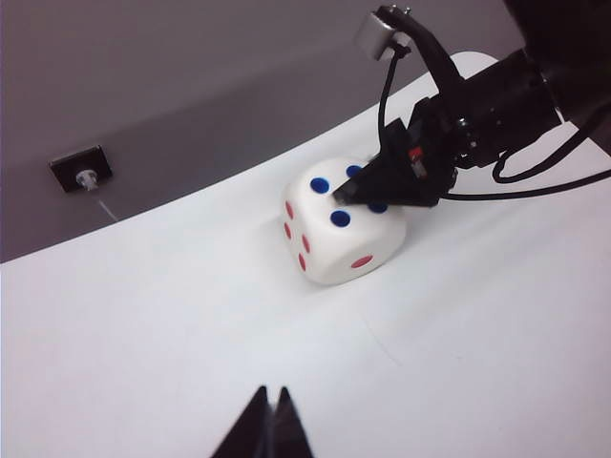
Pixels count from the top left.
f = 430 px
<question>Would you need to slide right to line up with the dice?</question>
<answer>yes</answer>
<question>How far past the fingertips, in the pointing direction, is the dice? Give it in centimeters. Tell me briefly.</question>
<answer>Close to 22.9 centimetres.</answer>
